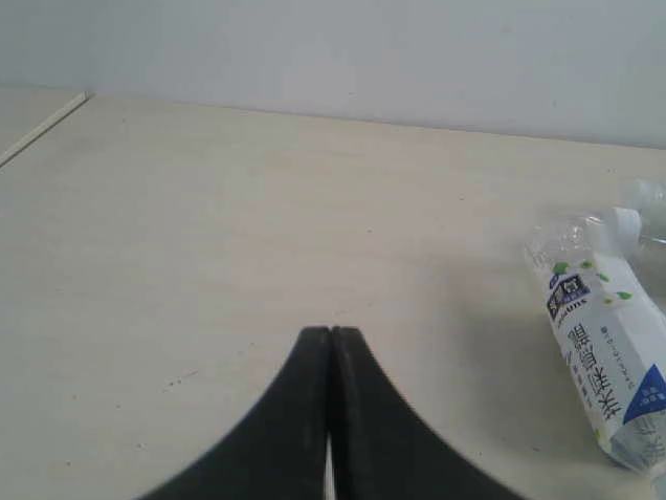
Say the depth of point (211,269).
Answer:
41.4 centimetres or so.
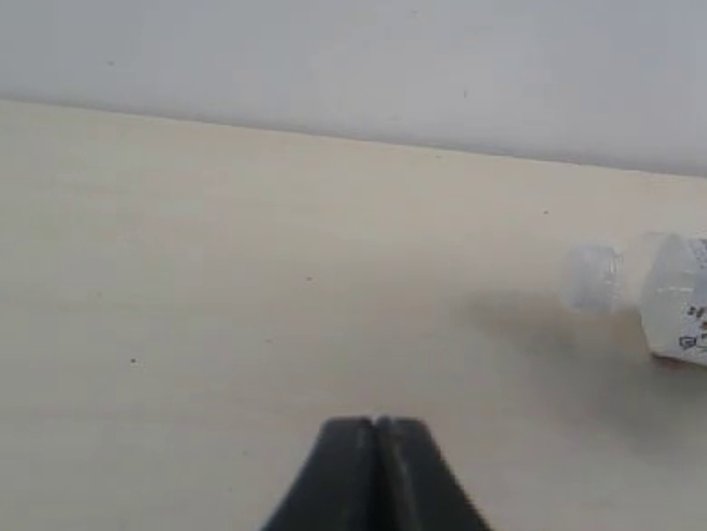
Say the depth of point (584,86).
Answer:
65.8 centimetres or so.
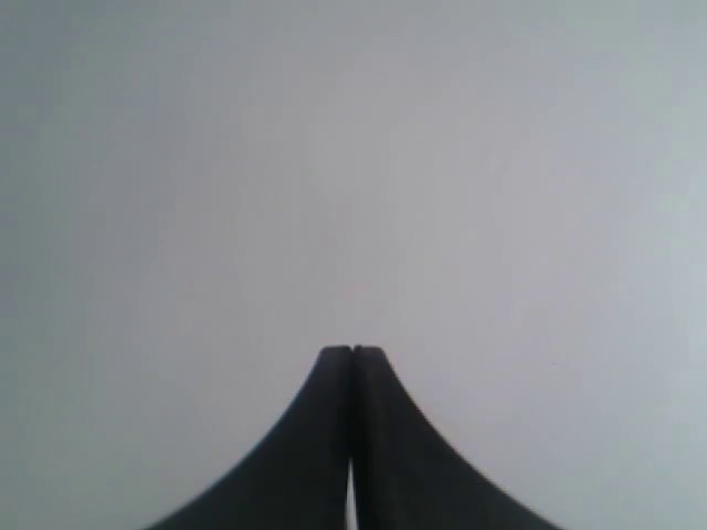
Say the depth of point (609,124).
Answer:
34.4 centimetres or so.
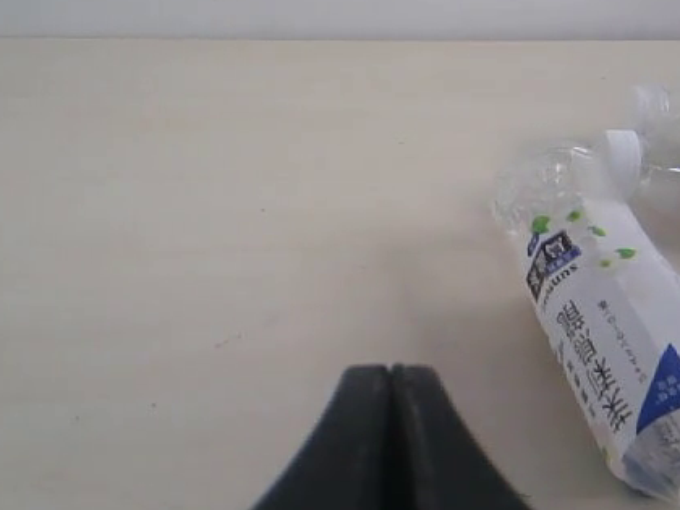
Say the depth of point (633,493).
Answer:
31.9 centimetres or so.
